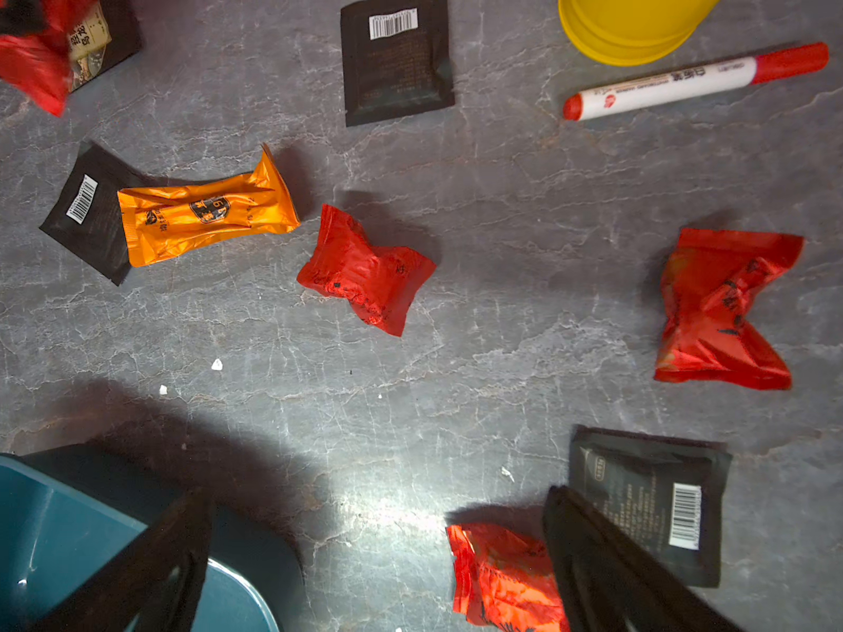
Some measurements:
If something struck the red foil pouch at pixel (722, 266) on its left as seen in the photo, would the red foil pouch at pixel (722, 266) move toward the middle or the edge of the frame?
The edge

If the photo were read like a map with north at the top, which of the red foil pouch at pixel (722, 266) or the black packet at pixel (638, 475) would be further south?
The black packet

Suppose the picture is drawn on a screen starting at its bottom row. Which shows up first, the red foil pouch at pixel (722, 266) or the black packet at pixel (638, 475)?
The black packet

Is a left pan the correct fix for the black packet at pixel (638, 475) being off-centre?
No

